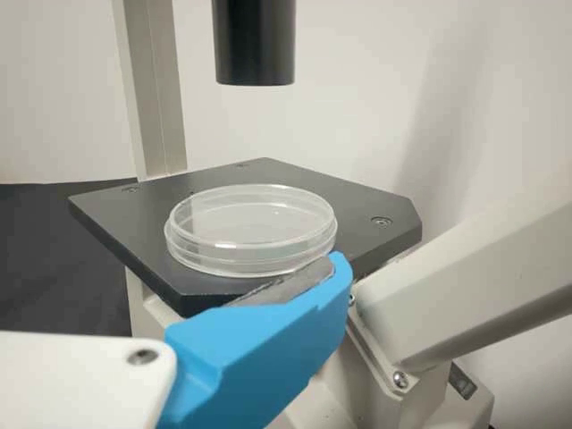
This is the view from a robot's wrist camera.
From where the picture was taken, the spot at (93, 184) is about 866 mm away.
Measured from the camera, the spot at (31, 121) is 831 mm away.
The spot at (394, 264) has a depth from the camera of 164 mm.
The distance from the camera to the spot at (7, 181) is 868 mm.
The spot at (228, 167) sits 336 mm from the camera.
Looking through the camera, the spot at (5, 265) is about 532 mm away.
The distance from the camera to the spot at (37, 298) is 460 mm.
